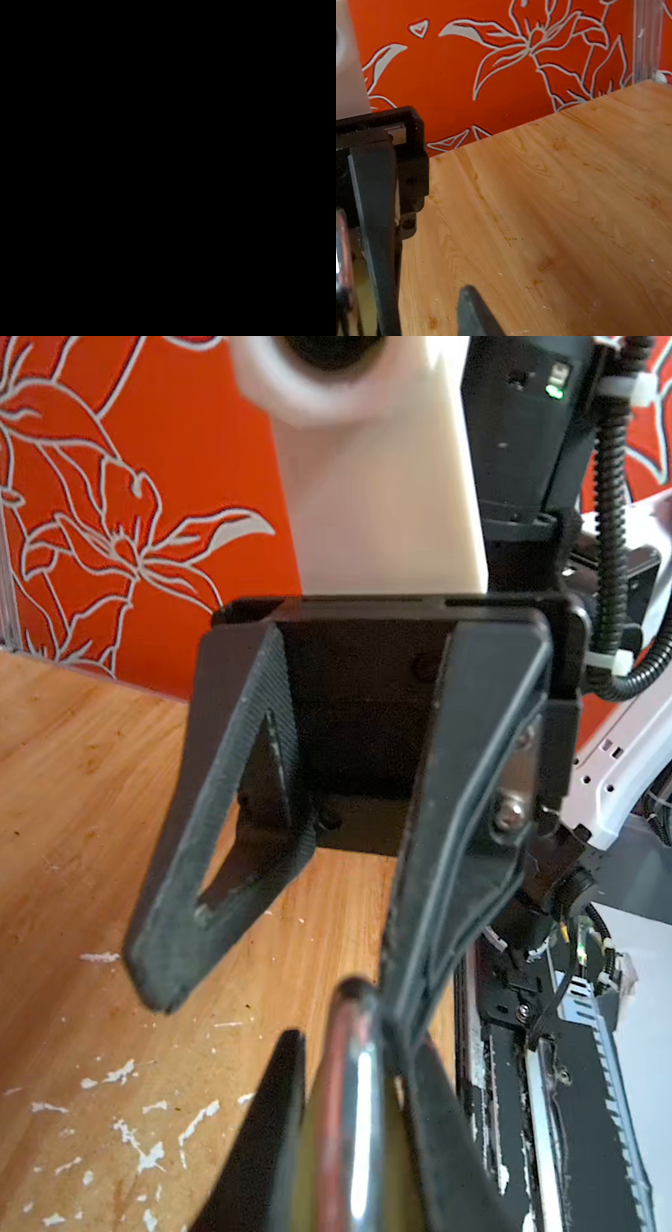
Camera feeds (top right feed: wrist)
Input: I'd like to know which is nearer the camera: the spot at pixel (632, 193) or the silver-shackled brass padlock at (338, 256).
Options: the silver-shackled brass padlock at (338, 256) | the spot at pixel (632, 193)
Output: the silver-shackled brass padlock at (338, 256)
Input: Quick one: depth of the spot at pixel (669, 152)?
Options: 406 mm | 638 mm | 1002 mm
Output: 638 mm
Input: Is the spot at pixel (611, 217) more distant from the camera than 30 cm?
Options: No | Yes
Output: Yes
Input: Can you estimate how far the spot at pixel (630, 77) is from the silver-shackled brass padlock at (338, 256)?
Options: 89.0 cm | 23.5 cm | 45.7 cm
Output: 89.0 cm
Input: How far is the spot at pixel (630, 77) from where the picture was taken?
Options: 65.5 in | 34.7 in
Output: 34.7 in
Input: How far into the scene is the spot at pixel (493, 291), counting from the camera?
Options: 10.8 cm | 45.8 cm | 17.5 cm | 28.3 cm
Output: 45.8 cm
